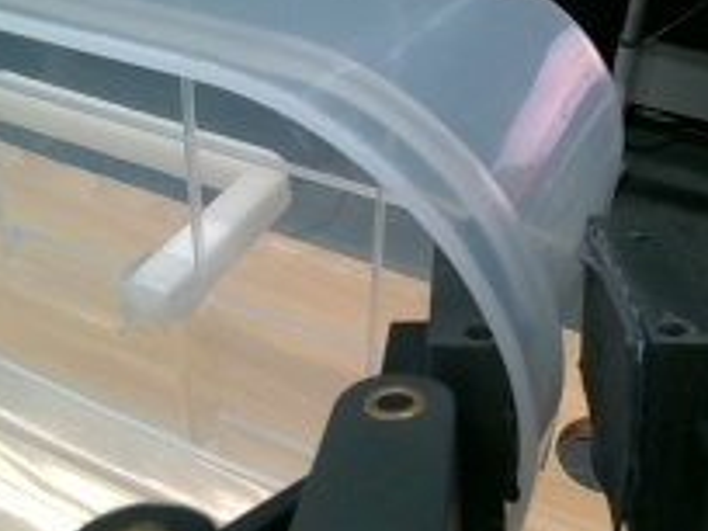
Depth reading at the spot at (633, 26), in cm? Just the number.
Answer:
144.7
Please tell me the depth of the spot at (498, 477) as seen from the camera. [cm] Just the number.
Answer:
7.7
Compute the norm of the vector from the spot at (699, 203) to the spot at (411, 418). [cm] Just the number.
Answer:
181.5
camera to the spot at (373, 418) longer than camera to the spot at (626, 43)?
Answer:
nope
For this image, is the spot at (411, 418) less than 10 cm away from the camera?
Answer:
yep
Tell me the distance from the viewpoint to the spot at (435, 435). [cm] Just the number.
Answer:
6.4
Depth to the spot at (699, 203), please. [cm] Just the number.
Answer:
168.2
